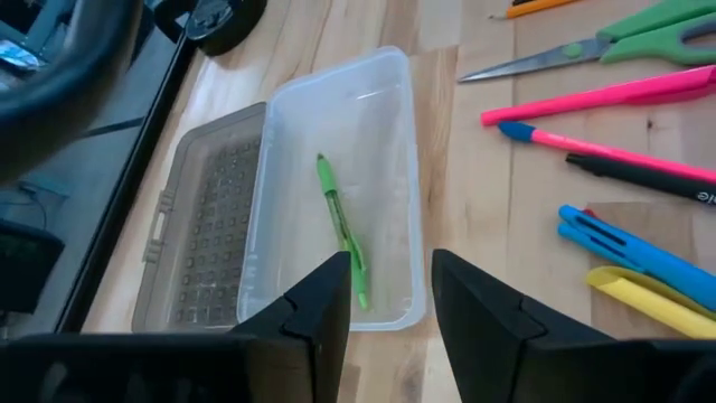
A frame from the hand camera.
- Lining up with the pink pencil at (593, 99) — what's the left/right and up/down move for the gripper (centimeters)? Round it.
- 14 cm right / 4 cm up
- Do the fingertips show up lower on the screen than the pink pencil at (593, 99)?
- yes
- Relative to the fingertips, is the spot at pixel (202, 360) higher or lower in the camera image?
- lower
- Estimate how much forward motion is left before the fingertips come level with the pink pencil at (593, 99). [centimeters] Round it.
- ~14 cm
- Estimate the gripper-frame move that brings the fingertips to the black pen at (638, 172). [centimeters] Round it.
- 14 cm right / 0 cm up / 10 cm forward
